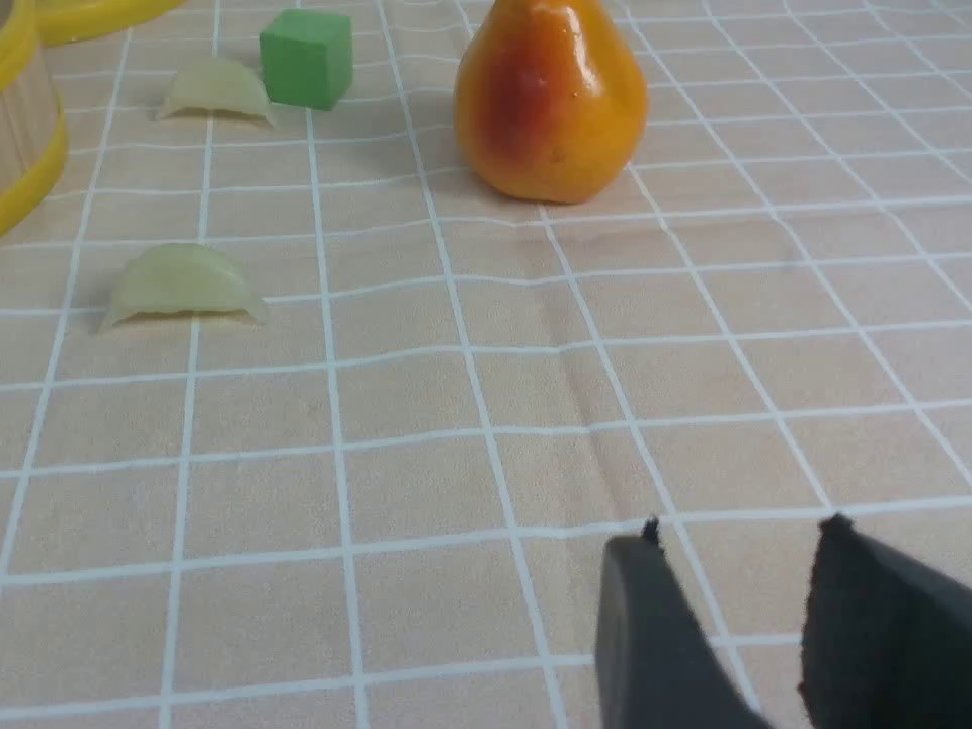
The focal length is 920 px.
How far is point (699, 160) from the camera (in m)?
0.416
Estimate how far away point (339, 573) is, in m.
0.258
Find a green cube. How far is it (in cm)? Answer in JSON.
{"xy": [308, 62], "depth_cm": 44.0}
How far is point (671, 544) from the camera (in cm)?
26.3
